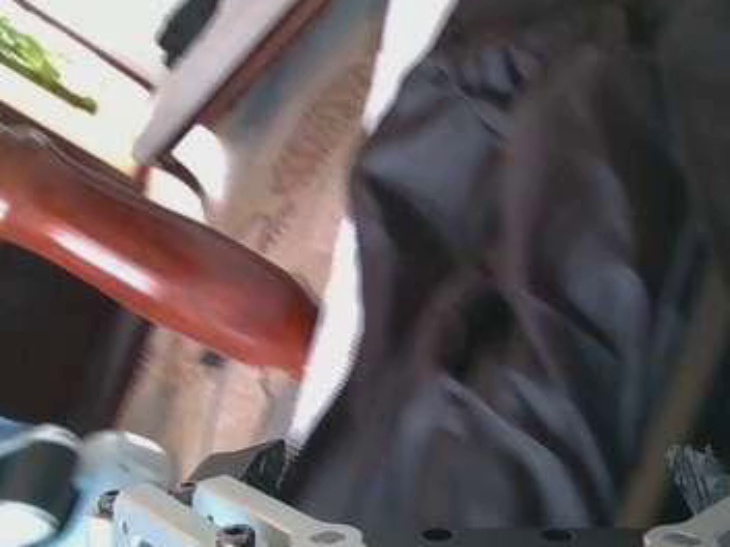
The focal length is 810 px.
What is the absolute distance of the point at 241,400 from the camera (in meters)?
2.28

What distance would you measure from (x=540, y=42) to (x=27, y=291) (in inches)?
128.89

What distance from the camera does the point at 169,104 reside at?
11.943 feet

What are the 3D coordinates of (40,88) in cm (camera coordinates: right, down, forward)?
(-183.4, -105.8, 477.8)

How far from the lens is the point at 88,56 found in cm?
448.7

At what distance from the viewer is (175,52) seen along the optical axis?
13.075 ft

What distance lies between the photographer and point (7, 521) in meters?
2.00

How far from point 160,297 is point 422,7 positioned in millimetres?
337

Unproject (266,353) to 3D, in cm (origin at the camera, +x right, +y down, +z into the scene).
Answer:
(-8.7, 7.2, 74.6)

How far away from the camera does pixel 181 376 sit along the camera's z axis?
9.218ft

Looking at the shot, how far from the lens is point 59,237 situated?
2.185 feet

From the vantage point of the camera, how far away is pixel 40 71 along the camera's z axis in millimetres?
4633

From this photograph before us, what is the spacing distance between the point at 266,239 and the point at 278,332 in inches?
83.19

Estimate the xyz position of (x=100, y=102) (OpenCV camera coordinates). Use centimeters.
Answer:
(-149.3, -97.6, 475.8)

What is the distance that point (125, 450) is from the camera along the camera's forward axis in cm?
224.7
